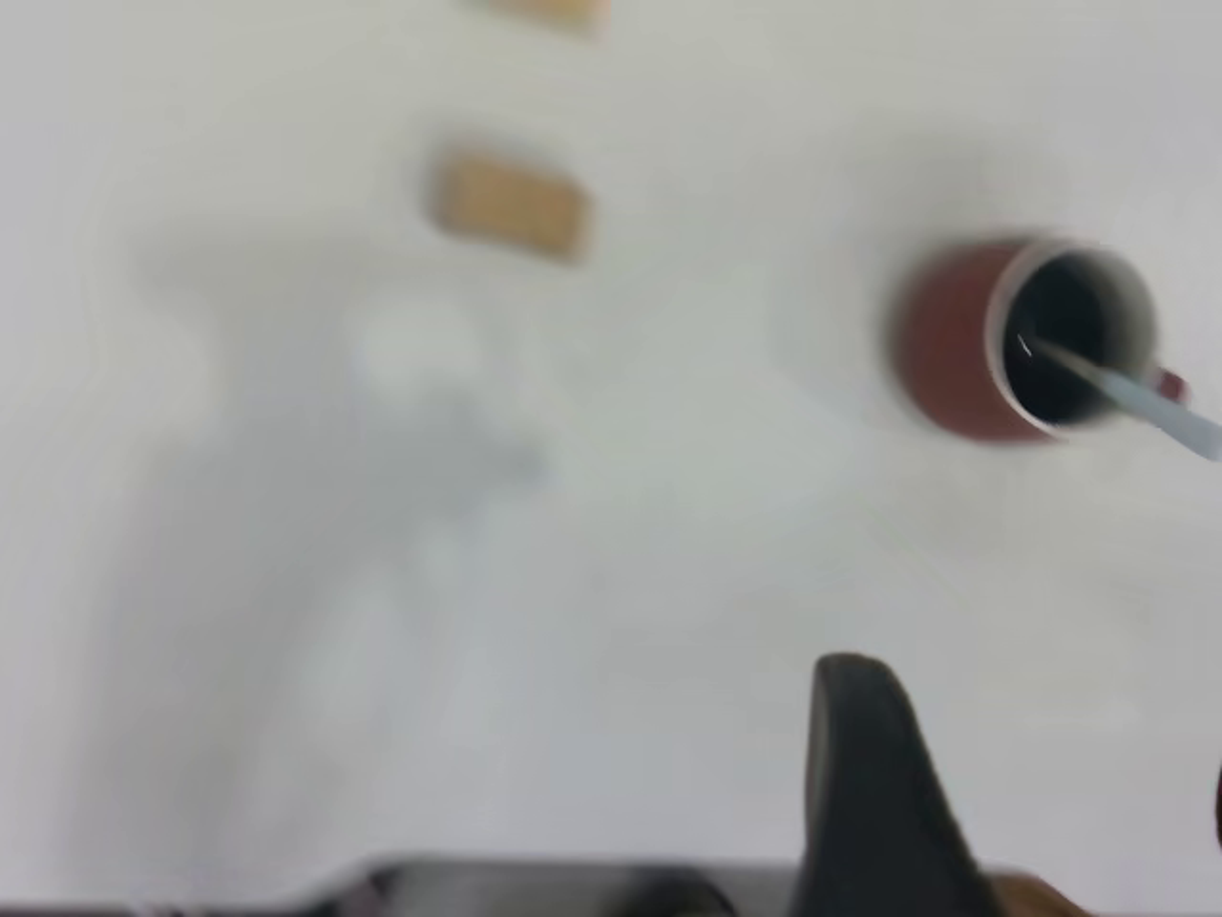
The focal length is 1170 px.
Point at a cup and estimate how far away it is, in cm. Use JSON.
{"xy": [946, 344], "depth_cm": 53.1}
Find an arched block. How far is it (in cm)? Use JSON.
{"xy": [510, 203], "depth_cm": 49.6}
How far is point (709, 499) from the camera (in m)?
0.559
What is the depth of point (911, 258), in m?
0.572
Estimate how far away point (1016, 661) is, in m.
0.597
